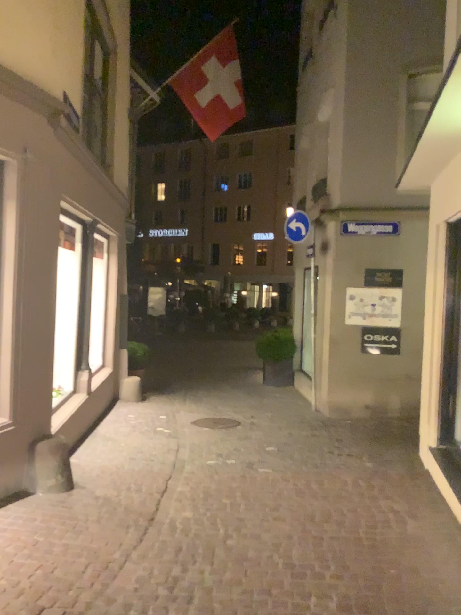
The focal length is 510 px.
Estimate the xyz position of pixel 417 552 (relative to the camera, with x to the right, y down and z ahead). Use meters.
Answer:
(1.24, 1.65, 3.36)

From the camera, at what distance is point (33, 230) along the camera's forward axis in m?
4.25

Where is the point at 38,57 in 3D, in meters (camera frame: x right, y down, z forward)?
(-1.58, -2.01, 4.22)

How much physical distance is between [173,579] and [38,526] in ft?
3.82

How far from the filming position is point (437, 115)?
132 inches

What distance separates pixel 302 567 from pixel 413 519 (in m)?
1.21

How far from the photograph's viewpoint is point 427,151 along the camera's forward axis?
420 cm

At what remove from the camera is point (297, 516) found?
3.90 meters

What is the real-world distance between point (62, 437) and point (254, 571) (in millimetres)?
2421

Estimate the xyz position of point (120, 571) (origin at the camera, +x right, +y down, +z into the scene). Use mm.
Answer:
(-655, 1621, 3057)

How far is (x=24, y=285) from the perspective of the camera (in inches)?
163

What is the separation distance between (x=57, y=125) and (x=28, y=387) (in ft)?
7.68

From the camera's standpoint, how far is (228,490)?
14.7 feet

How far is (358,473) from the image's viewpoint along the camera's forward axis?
16.3 feet

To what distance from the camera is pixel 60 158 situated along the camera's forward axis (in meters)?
4.76

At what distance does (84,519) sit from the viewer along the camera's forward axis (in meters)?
3.75
